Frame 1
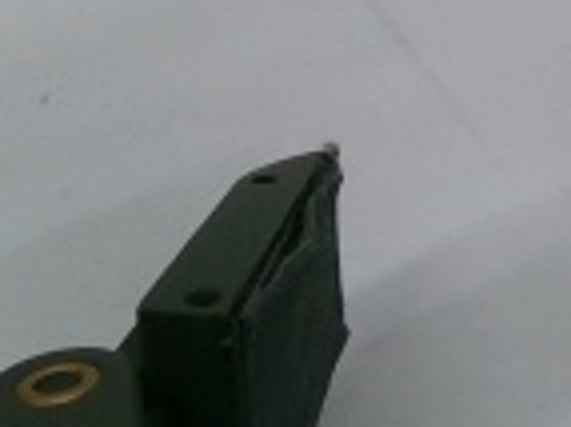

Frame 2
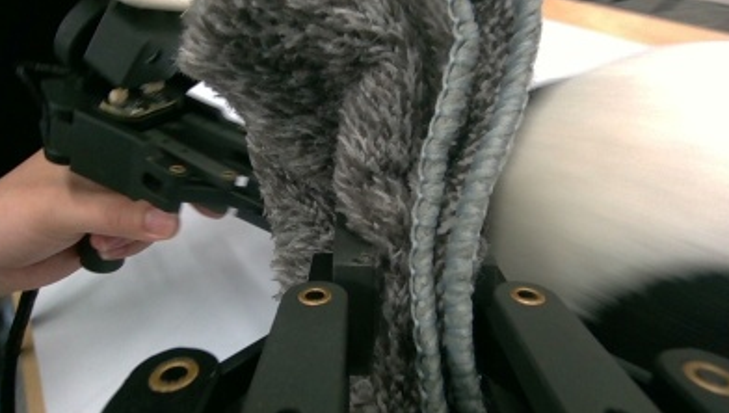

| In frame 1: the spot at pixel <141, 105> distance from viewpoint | 143 mm |
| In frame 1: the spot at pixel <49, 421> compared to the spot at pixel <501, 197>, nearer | The spot at pixel <49, 421> |
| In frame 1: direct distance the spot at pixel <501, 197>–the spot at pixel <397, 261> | 20 mm |
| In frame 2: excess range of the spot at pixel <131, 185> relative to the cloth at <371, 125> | 96 mm |
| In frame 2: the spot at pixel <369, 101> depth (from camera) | 82 mm |
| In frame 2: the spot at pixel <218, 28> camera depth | 83 mm |
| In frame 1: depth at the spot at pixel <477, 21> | 147 mm |
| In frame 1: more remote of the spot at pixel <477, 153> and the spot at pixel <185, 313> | The spot at pixel <477, 153> |
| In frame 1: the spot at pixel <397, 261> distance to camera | 130 mm |
